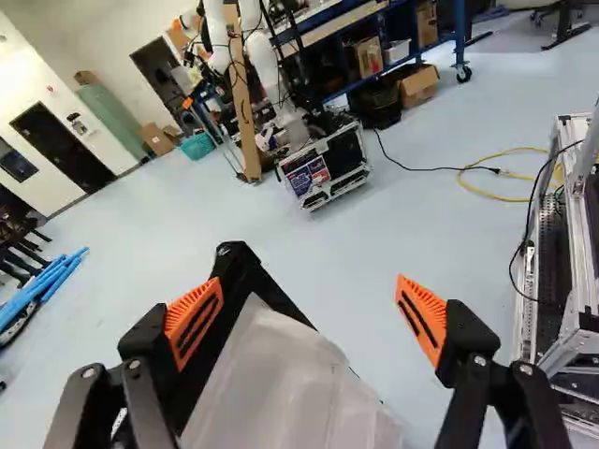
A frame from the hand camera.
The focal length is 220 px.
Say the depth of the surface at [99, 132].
Maybe 528 centimeters.
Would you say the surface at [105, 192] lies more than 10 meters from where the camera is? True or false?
False.
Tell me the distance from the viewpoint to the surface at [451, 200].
I'd estimate 121 centimeters.
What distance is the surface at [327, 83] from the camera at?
That's 201 centimeters.
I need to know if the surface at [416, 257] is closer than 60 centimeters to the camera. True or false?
False.
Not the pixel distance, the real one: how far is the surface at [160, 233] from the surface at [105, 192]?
Estimated: 483 centimeters.
